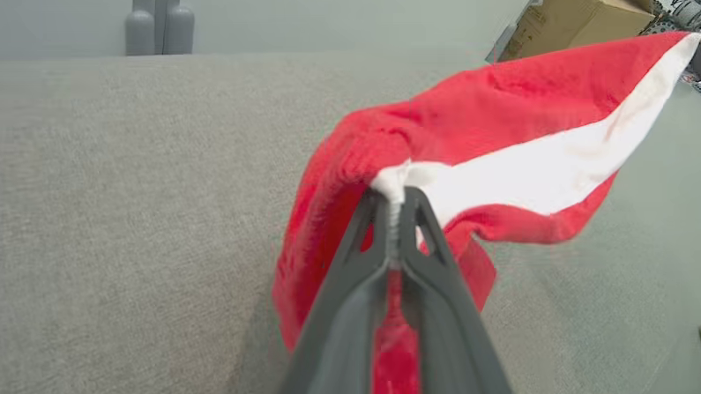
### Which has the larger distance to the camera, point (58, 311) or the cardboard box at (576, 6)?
My answer is the cardboard box at (576, 6).

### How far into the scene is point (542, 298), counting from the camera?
Roughly 14.1 inches.

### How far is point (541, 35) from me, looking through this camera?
Around 44.2 inches.

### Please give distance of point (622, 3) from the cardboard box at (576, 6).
About 6.4 inches apart.

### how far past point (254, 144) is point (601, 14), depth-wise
Estimated 27.4 inches.

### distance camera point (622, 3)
Estimated at 42.5 inches.

